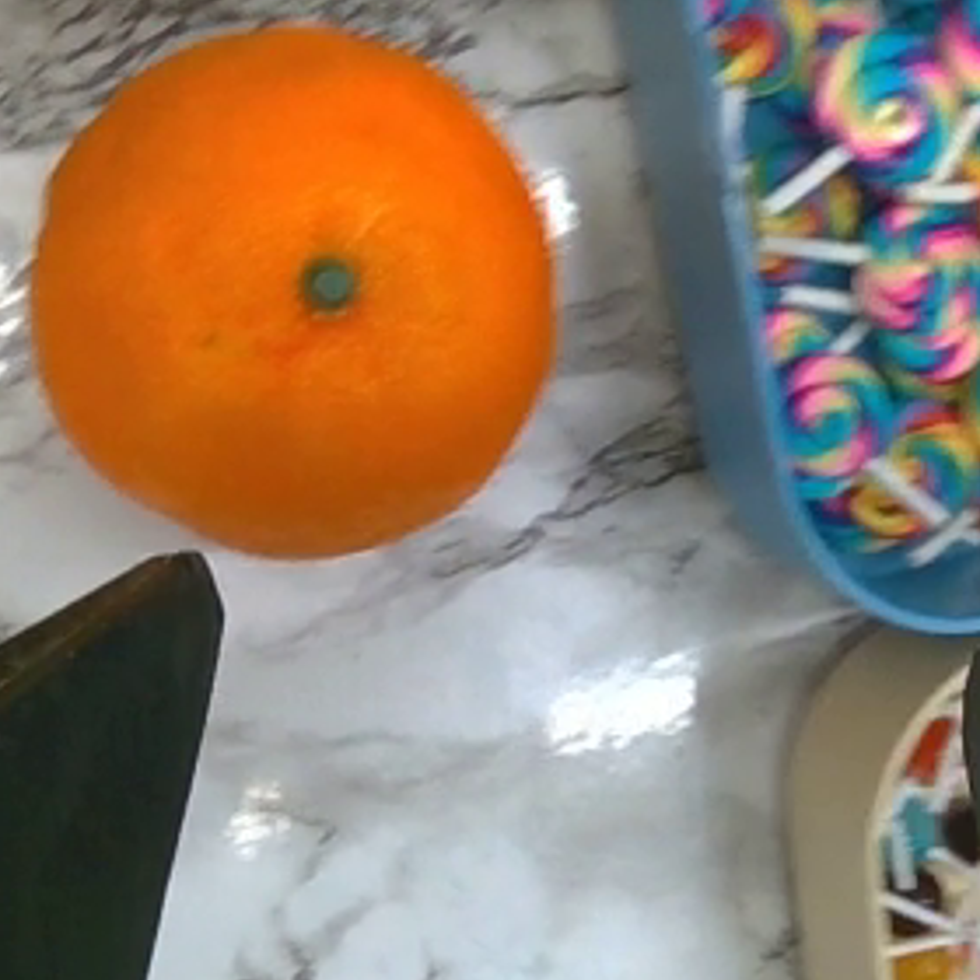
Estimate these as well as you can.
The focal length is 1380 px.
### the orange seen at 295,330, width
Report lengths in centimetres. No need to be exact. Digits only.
7

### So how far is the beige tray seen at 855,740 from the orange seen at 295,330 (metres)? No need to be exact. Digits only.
0.13

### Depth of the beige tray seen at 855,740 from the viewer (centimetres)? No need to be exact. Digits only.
25

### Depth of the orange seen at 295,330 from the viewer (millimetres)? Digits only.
171

